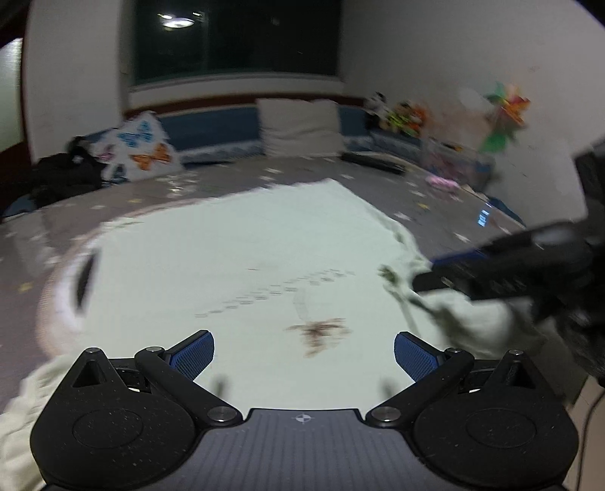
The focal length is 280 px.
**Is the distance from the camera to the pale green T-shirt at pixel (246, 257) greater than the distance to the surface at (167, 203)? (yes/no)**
No

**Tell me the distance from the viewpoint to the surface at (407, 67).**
Around 1.682 metres

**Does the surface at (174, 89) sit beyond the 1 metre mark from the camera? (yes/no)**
Yes

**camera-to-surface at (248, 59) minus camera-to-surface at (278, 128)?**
Around 0.397 metres

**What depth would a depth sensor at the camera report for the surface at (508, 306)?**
Around 0.238 metres

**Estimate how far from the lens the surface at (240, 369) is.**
Around 0.182 metres

